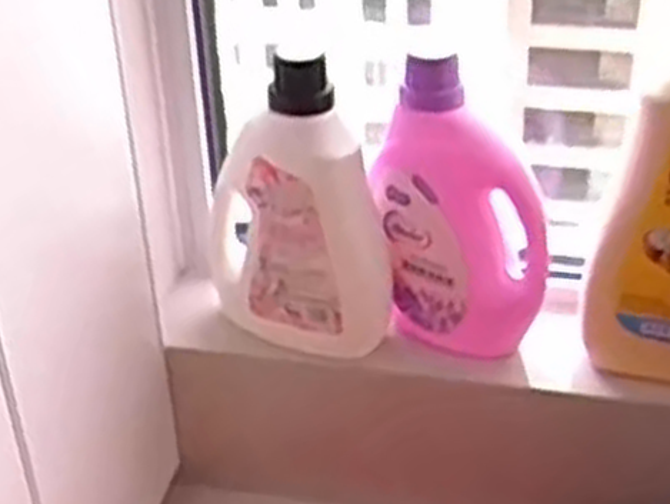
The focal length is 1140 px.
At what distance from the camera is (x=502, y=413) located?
3.806ft

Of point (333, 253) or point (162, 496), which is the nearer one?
point (333, 253)

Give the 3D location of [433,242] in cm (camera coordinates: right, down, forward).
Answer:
(9.2, -0.9, 106.7)

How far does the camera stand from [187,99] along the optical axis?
115.4cm

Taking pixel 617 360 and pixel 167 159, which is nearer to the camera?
pixel 617 360

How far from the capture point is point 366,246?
1.086 metres

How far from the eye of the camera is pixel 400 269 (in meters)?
1.105

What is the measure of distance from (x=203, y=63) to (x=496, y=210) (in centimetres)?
32.7

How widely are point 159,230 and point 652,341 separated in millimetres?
526

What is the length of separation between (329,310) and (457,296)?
12.3cm

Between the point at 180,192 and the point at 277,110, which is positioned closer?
the point at 277,110

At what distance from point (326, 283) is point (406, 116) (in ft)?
0.559

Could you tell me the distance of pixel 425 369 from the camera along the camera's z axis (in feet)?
3.747

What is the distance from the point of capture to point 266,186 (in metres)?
1.039

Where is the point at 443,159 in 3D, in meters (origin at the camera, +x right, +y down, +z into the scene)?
(0.098, -0.083, 1.030)

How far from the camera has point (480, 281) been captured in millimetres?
1068

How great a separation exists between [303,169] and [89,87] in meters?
0.199

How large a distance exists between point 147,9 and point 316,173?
0.245 m

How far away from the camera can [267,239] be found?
1069mm

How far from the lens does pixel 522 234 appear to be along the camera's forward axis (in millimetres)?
1072

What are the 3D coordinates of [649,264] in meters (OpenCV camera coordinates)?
(0.279, 0.011, 1.004)
